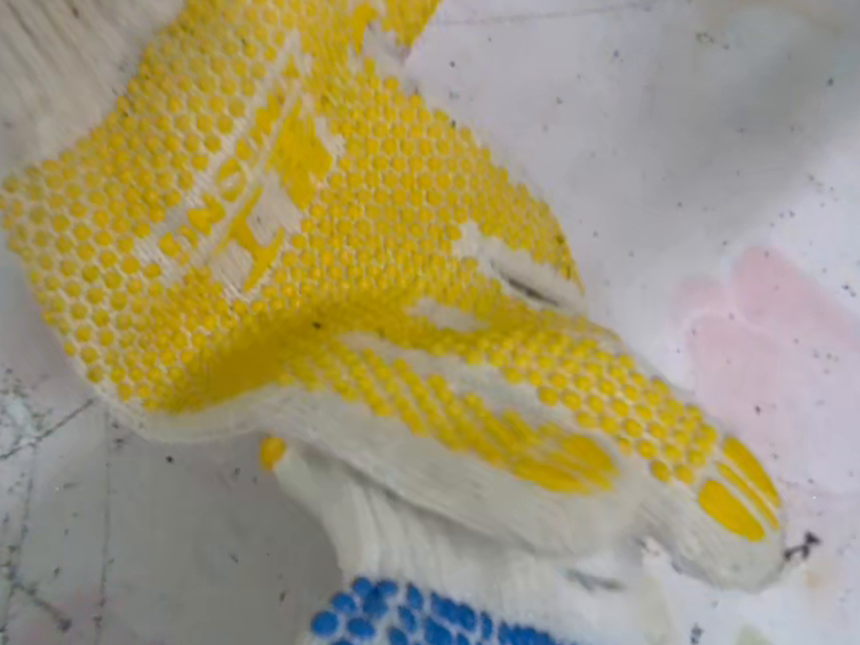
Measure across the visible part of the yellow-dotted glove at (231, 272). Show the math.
Real size ≈ 9.7 cm
Edges: (89, 382), (441, 112)
Size in pixels = sqrt((441 - 89)^2 + (382 - 112)^2) = 444 px
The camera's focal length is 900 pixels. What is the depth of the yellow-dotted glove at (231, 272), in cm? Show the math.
Depth = focal length * real size / size in pixels = 900 * 9.7 / 444 = 19.7 cm
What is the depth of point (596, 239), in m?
0.247
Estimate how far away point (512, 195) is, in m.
0.215
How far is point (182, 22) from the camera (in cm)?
18.4
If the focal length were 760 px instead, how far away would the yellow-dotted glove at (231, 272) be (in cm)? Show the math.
Depth = focal length * real size / size in pixels = 760 * 9.7 / 444 = 16.6 cm
